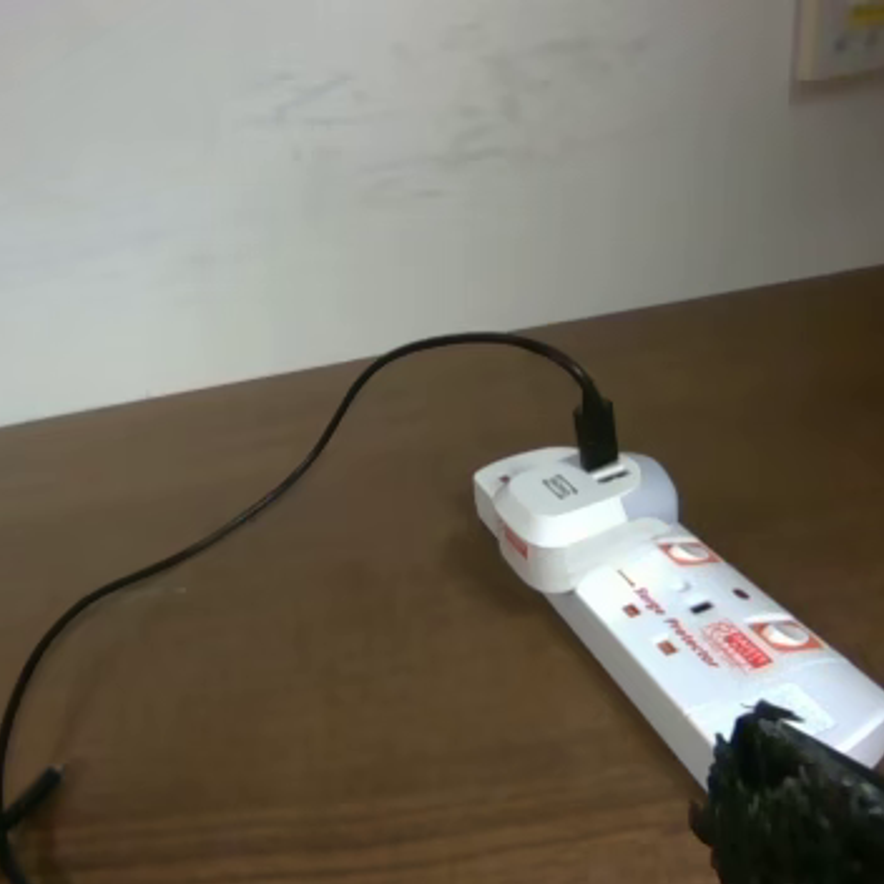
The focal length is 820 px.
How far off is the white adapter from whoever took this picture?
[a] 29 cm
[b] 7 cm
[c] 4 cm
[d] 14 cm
a
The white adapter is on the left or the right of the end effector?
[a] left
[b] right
b
